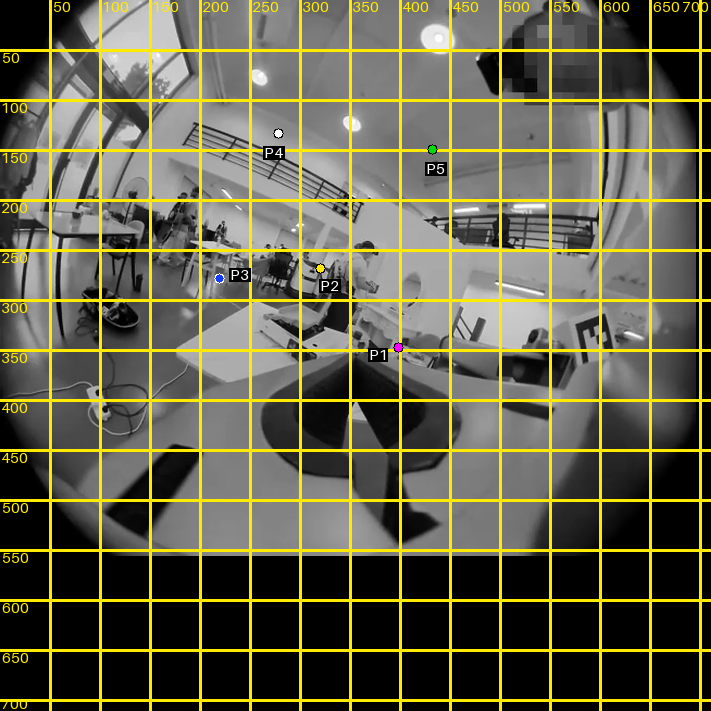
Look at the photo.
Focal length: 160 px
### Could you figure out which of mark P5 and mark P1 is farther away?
Mark P5

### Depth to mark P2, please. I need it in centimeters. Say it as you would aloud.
Four hundred twenty-eight centimetres

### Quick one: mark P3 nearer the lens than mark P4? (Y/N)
Y

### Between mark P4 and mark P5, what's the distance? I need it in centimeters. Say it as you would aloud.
Four hundred thirty-eight centimetres

